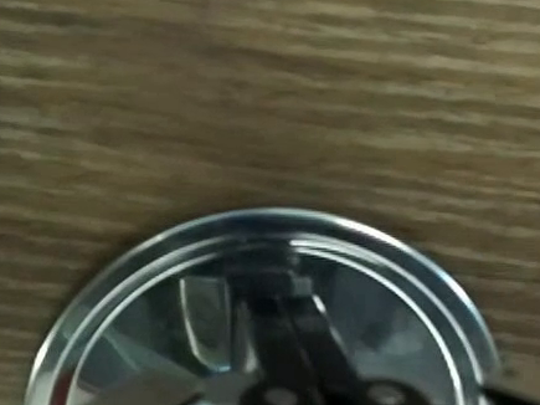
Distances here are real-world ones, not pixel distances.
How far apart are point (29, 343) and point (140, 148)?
4.6cm

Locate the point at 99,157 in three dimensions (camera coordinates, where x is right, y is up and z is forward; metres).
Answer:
(-0.033, 0.009, 0.174)

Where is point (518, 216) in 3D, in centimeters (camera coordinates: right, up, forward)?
(4.8, -0.3, 18.7)

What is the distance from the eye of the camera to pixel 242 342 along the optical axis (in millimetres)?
176

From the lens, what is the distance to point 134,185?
0.576 feet

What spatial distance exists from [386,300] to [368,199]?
2.0 centimetres

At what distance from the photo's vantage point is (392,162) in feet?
0.59

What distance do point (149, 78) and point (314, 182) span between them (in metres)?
0.04

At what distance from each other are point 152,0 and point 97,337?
0.07 meters

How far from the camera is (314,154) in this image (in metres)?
0.18

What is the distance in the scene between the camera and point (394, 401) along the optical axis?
0.13 m

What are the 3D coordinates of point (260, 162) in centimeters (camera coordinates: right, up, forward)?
(-0.2, 0.8, 17.8)

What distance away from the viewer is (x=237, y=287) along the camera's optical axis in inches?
7.04

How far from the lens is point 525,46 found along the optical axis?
18.0 cm

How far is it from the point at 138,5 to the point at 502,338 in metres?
0.10

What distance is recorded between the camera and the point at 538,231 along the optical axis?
18.8 cm

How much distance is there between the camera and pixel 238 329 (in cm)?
17.7

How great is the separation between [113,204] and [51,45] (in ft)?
0.11
